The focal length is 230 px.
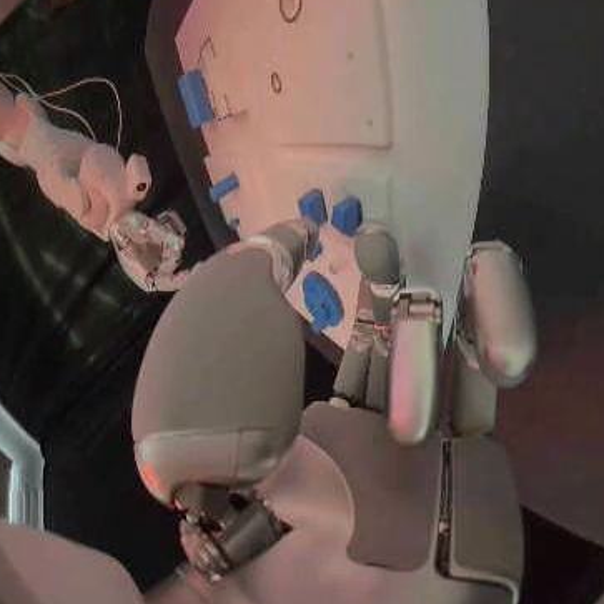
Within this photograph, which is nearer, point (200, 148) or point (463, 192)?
point (463, 192)

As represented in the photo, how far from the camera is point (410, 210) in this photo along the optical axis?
0.119 m

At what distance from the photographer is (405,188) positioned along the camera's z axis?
0.114 metres

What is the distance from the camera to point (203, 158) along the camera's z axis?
364 mm

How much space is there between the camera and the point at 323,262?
221mm

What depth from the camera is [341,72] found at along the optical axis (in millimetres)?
97

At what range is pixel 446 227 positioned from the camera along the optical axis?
106mm

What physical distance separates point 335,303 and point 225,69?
214mm

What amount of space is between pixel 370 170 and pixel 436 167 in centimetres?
4.2

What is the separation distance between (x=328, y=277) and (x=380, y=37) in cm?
17.6

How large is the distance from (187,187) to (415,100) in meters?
0.646

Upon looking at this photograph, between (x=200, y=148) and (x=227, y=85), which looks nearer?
(x=227, y=85)

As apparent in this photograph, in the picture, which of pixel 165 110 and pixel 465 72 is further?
pixel 165 110

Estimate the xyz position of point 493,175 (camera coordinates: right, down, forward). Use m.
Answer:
(0.088, -0.045, 0.074)

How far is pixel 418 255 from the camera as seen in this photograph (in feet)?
0.426

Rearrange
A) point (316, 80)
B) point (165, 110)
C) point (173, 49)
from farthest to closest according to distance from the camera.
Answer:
point (165, 110) > point (173, 49) > point (316, 80)

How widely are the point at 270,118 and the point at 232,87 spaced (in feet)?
0.177

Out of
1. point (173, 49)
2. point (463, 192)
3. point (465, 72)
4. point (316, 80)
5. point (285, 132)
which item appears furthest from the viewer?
point (173, 49)

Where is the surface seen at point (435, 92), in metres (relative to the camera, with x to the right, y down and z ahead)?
(0.060, -0.076, 0.073)

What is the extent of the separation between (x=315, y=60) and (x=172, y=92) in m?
0.427

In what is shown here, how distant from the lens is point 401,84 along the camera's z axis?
8.2cm

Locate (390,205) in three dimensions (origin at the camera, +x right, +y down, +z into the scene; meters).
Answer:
(0.054, -0.047, 0.127)

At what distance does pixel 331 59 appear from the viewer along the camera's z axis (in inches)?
3.76
